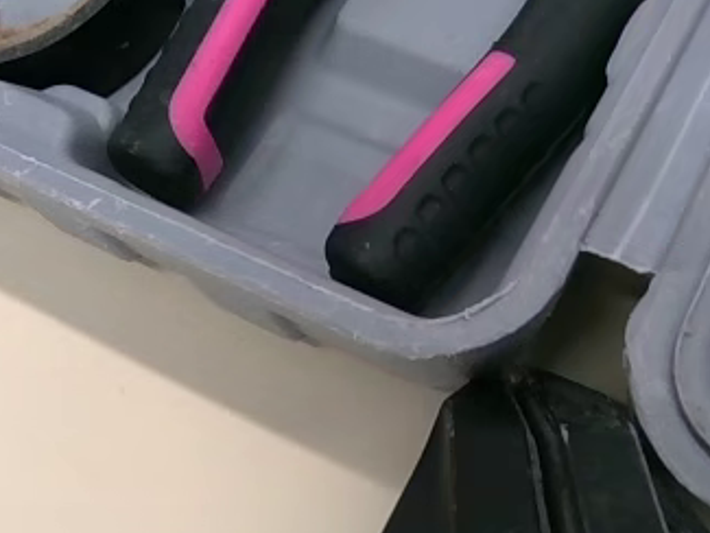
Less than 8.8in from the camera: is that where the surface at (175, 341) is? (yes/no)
yes
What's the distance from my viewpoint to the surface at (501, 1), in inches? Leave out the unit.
4.3
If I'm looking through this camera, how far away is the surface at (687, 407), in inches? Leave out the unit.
2.9
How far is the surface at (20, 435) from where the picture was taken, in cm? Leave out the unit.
10.8
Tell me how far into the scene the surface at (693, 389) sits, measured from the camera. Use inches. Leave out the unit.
3.0
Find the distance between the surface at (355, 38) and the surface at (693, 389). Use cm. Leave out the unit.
6.3
